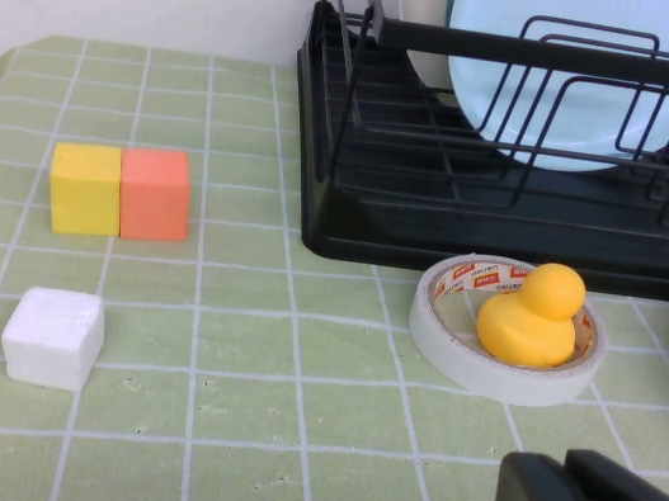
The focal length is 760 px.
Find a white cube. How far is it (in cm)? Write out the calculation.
Pixel: (53, 336)
Edges: (4, 328), (100, 346)
Span in pixels = √((100 − 4)² + (346 − 328)²) = 98 px
True span ≈ 4.3 cm
Distance from the camera = focal length × true span ÷ span in pixels = 760 × 4.3 ÷ 98 = 33.3 cm
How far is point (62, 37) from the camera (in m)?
0.650
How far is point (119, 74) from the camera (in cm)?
61.3
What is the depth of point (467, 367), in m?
0.376
